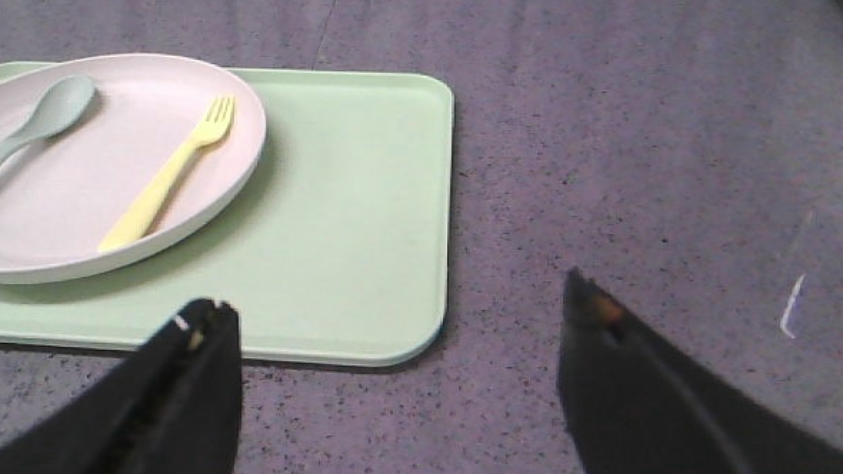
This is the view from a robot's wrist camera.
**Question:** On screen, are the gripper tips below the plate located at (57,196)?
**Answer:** Yes.

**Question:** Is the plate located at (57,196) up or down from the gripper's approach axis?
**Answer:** It's down in the gripper's frame.

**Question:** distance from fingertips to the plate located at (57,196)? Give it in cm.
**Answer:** The gap is 38.4 centimeters.

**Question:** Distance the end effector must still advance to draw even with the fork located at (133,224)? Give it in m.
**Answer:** Around 0.266 meters to go.

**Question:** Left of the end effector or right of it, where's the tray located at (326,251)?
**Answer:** Pretty sure it's left.

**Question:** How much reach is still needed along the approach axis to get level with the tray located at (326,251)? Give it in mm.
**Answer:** Approximately 255 millimeters.

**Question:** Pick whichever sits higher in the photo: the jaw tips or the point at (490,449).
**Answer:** In the photo, the jaw tips appear higher than the point at (490,449).

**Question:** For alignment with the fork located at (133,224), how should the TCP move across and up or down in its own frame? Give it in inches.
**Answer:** You'd move 5.8 inches left and 4.4 inches down.

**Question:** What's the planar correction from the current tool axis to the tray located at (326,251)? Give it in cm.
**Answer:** The gripper should go 3.6 centimeters left and 12.3 centimeters down.

